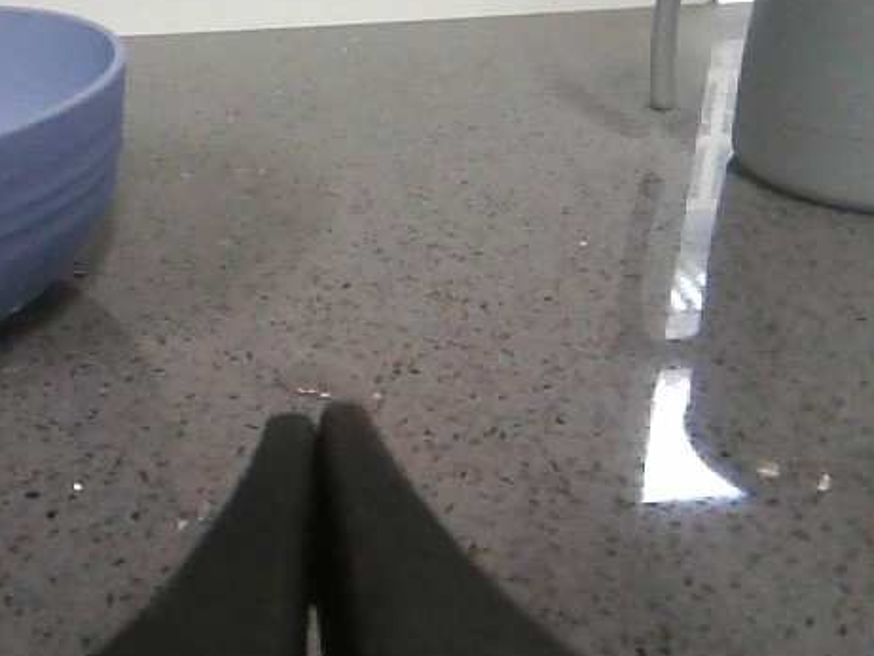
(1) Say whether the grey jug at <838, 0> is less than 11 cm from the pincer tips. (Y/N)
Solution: N.
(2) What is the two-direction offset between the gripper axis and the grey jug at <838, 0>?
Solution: Right 16.8 cm / up 3.3 cm.
